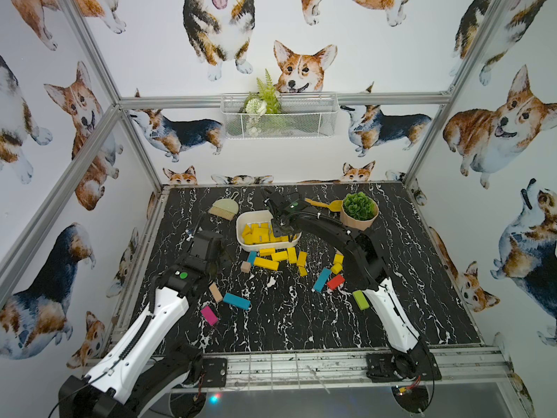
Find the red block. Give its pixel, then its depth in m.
(334, 283), 0.927 m
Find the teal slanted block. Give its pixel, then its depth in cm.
(321, 279), 92.9 cm
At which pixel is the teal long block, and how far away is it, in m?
(238, 301), 0.880 m
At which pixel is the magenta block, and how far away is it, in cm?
(207, 312), 86.1 cm
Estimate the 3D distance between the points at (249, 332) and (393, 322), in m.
0.43
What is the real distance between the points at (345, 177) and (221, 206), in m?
0.60
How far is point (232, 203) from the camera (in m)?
1.17
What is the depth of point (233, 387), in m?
0.73
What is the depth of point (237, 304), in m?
0.88
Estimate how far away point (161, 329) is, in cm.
47.4
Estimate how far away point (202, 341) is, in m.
0.81
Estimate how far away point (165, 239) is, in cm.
105.6
